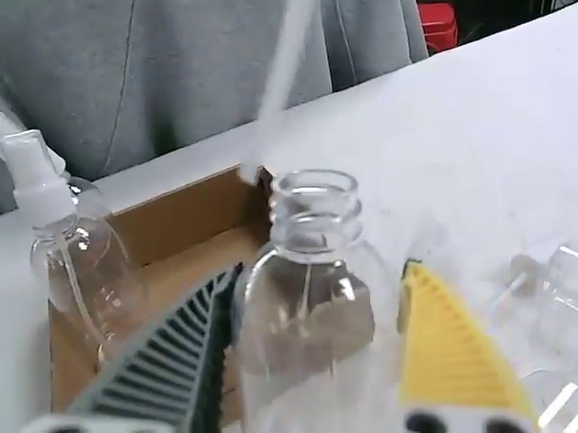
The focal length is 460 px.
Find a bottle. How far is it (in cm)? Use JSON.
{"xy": [316, 342], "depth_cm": 10.4}
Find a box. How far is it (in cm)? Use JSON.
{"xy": [195, 230], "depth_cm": 34.7}
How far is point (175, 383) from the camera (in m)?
0.085
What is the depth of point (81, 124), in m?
0.431
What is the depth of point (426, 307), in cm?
10.6
